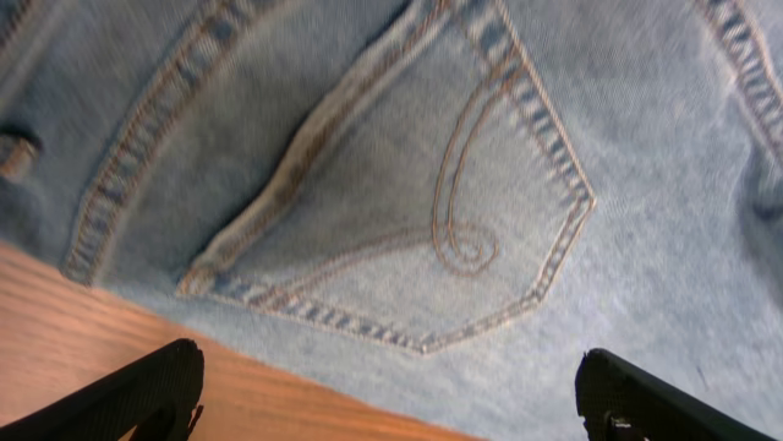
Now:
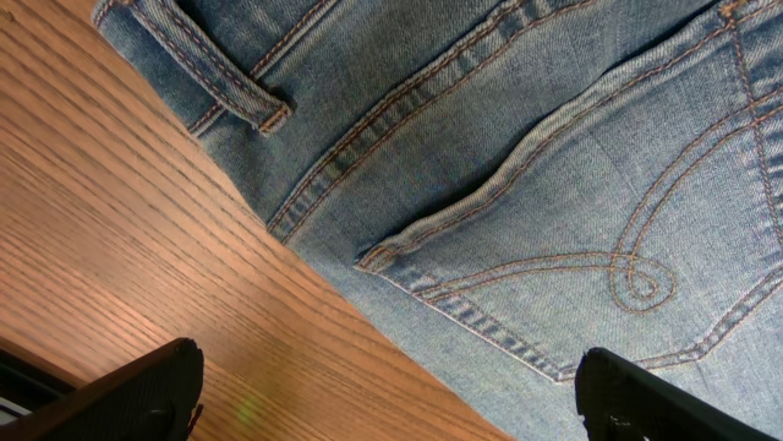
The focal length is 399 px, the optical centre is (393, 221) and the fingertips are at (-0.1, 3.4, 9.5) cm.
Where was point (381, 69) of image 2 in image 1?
[109, 89]
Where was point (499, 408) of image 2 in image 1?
[380, 392]
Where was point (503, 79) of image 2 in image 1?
[241, 81]
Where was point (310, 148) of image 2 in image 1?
[71, 183]
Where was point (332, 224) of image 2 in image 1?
[133, 257]
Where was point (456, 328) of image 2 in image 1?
[308, 329]
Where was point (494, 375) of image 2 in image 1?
[363, 363]
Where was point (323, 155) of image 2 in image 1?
[88, 188]
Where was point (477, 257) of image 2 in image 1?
[302, 257]
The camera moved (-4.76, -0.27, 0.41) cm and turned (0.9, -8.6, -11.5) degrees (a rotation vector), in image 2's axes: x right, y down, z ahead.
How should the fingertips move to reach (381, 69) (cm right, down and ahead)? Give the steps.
In image 1: (109, 89)
Lens distortion: small
Corrected for the turn = (109, 89) rotated by (-0.9, 8.6, 11.5) degrees = (219, 63)
Shift in x = 219 - 381 = -162 px
Pixels from centre = 219 - 393 = -174 px
Depth = (focal length * move right - pixels from centre * move ahead) / shift = (399 * (-4.76) - (-174) * 0.41) / (-162) = (-1899.24 - (-71.34)) / (-162) = -1827.9 / (-162) = 11.3 cm
Right of the camera = (x - centre x) * depth / focal length = (381 - 393) * 11.3 / 399 = -0.3 cm
Down from the camera = (y - centre y) * depth / focal length = (69 - 221) * 11.3 / 399 = -4.3 cm
Offset = (right, down, depth) - fingertips = (-0.3, -4.3, 11.3) - (-0.1, 3.4, 9.5) = (-0.2, -7.7, 1.8) cm
Between the fingers? no
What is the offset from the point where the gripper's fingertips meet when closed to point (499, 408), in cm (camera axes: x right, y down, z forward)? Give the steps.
In image 1: (380, 392)
Lens distortion: small
Corrected for the turn = (380, 392) rotated by (-0.9, 8.6, 11.5) degrees = (405, 399)
Shift in x = 405 - 499 = -94 px
Pixels from centre = 405 - 393 = 12 px
Depth = (focal length * move right - pixels from centre * move ahead) / shift = (399 * (-4.76) - 12 * 0.41) / (-94) = (-1899.24 - 4.92) / (-94) = -1904.16 / (-94) = 20.3 cm
Right of the camera = (x - centre x) * depth / focal length = (499 - 393) * 20.3 / 399 = 5.4 cm
Down from the camera = (y - centre y) * depth / focal length = (408 - 221) * 20.3 / 399 = 9.5 cm
Offset = (right, down, depth) - fingertips = (5.4, 9.5, 20.3) - (-0.1, 3.4, 9.5) = (5.5, 6.1, 10.8) cm
Between the fingers? no
